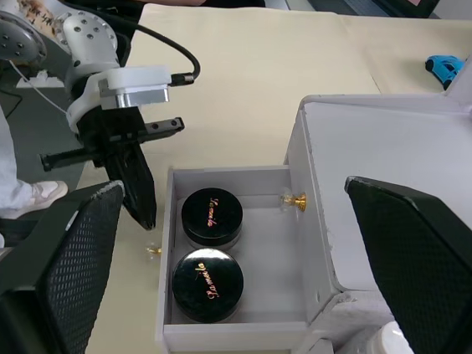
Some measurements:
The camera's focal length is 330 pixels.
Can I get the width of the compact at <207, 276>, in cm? 5.2 cm.
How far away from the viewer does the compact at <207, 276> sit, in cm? 24.5 cm.
